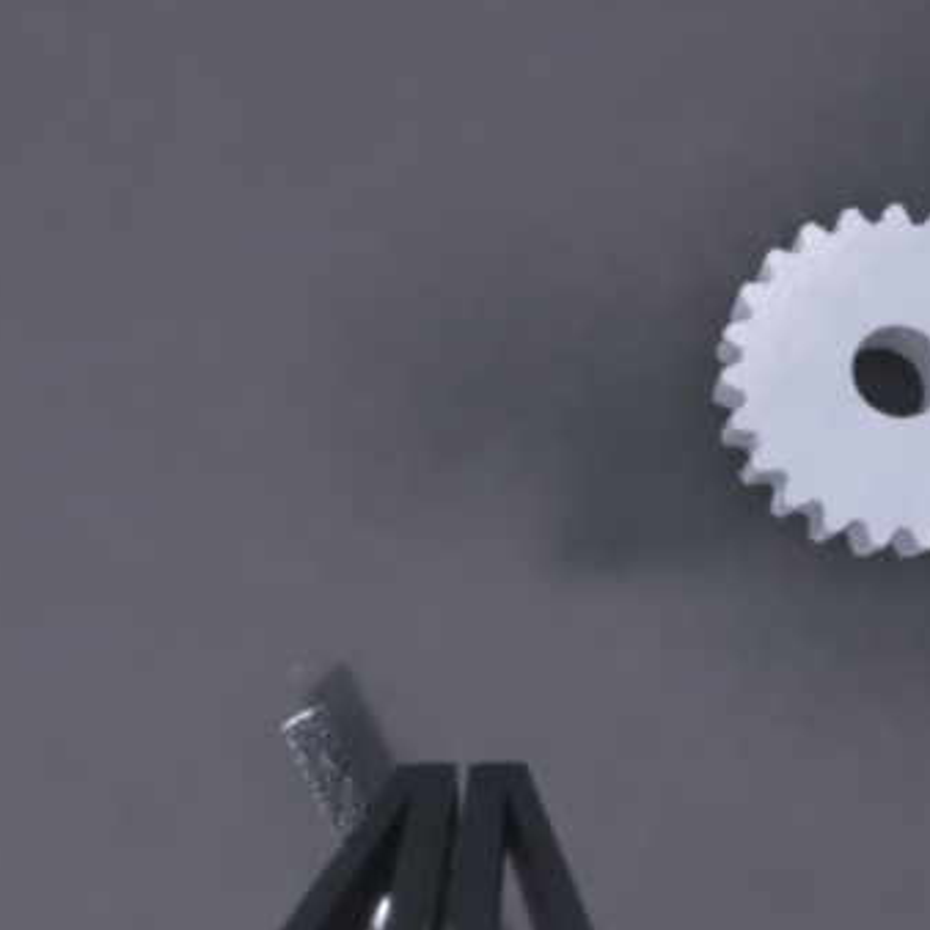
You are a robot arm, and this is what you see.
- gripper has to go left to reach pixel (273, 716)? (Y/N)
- Y
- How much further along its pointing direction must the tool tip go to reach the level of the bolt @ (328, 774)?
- 0.026 m in the pointing direction.
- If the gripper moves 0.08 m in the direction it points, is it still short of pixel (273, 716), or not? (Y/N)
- N
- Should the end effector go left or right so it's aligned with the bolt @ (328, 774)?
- Left!
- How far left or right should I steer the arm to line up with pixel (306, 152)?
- Approximately 0.027 m left.
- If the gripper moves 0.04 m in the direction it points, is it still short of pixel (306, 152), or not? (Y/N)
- Y
